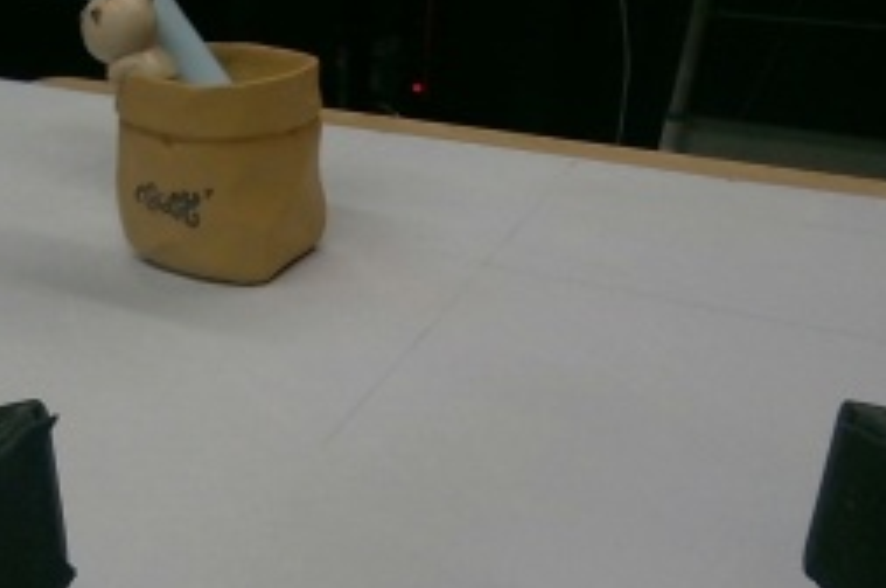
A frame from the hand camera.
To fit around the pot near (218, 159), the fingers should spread 78 mm.
